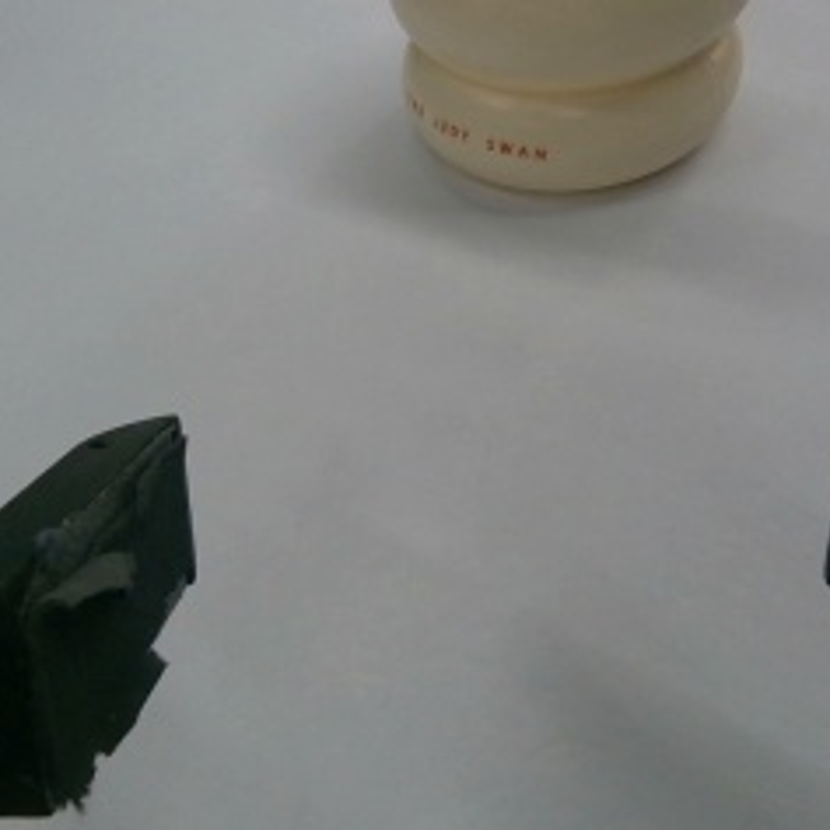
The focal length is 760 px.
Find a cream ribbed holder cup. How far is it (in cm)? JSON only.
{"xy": [569, 92], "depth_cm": 19.9}
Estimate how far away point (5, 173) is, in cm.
27.6
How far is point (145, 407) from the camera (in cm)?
19.9
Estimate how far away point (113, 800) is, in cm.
14.2
